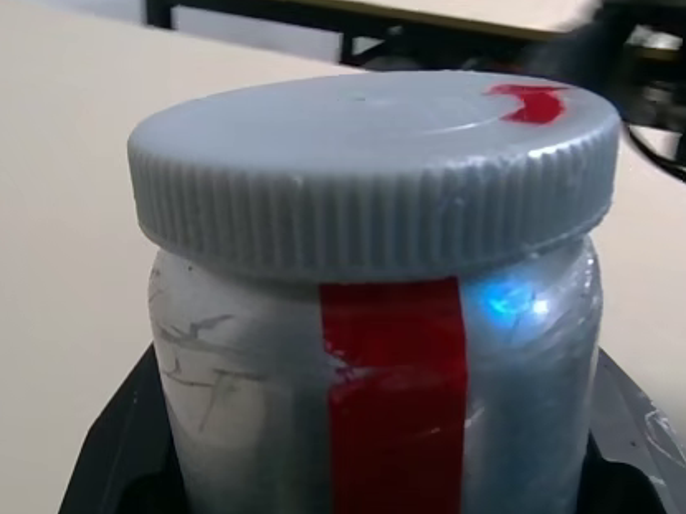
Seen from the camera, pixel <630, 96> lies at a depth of 0.22 m.
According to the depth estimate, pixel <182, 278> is 0.07 m from the camera.
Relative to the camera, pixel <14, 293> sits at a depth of 0.34 m.
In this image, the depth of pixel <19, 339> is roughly 0.31 m.
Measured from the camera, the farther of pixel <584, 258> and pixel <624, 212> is pixel <624, 212>.
